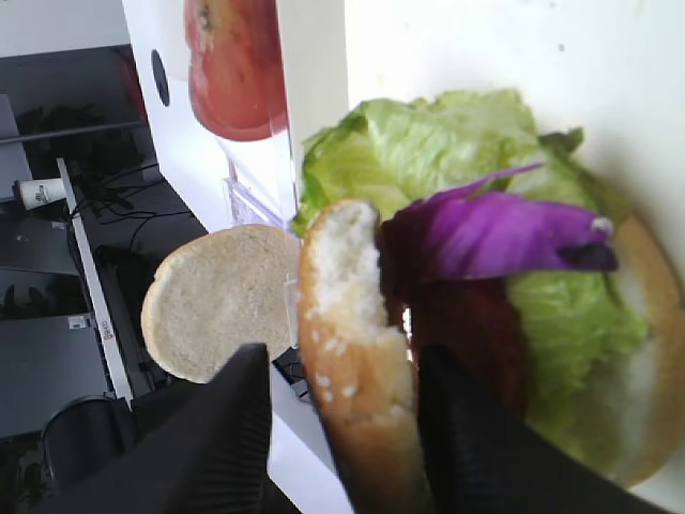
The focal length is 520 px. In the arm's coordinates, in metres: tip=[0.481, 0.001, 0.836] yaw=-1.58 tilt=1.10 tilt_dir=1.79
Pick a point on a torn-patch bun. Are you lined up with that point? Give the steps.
Torn-patch bun: at (360, 372)
Spot straight below the gripper: (455, 341)
Gap right in the picture ≈ 0.020 m (measured parallel to the ground, though from here the point appears left of the landing spot)
Gap up in the picture ≈ 0.027 m (measured parallel to the ground, though from here the point appears below the landing spot)
Picture right, in the arm's axes = (cos(yaw), sin(yaw)) = (cos(-1.58), sin(-1.58)) = (-0.009, -1.000)
Picture up, in the arm's axes = (-sin(yaw), cos(yaw)) = (1.000, -0.009)
Move = gap right * picture right + gap up * picture up = 0.020 * (-0.009, -1.000) + 0.027 * (1.000, -0.009) = (0.027, -0.020) m
New position = tip + move = (0.481, 0.001) + (0.027, -0.020) = (0.508, -0.019) m
Distance to move = sqrt(0.027^2 + (-0.020)^2) = 0.034 m
Lined up (within 0.02 m)? 0.034 >= 0.02, so no
